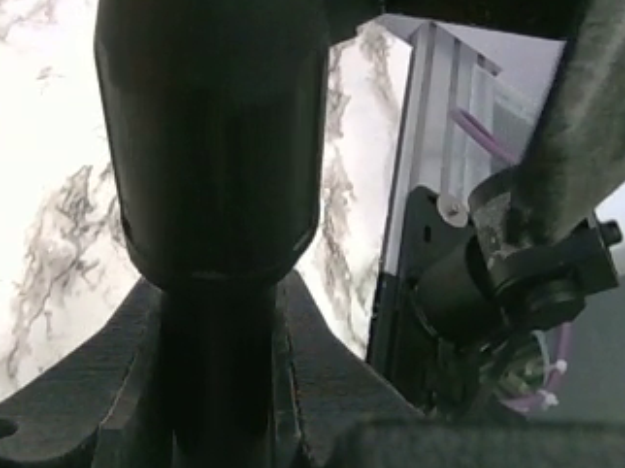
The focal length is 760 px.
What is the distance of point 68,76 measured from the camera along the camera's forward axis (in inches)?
18.28

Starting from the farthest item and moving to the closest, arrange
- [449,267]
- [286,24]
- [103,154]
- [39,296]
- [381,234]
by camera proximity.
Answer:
[381,234]
[449,267]
[103,154]
[39,296]
[286,24]

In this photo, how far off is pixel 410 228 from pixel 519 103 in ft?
0.832

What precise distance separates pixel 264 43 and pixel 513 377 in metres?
0.513

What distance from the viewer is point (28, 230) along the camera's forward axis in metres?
0.403

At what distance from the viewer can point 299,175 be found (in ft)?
0.277

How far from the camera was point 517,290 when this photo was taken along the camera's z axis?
17.53 inches

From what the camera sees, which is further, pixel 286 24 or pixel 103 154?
pixel 103 154

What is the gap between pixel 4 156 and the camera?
0.414m

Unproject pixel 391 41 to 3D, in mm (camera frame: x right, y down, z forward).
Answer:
(70, -173, 683)

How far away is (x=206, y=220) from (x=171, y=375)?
0.022 metres

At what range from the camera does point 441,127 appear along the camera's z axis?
2.156 ft

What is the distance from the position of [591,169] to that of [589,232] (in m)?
0.362

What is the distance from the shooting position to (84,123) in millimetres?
455

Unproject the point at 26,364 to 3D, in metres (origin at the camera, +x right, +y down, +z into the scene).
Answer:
(-0.142, 0.064, 0.371)

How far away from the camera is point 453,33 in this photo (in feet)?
2.397

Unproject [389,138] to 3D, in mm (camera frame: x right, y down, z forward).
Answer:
(61, -77, 615)

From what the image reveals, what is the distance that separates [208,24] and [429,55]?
26.03 inches

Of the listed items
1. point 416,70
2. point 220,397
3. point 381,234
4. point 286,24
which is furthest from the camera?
point 416,70

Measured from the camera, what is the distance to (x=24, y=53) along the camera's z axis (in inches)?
17.86

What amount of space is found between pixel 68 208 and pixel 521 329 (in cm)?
27.3

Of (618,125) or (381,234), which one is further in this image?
(381,234)

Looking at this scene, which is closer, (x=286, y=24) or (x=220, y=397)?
(x=286, y=24)
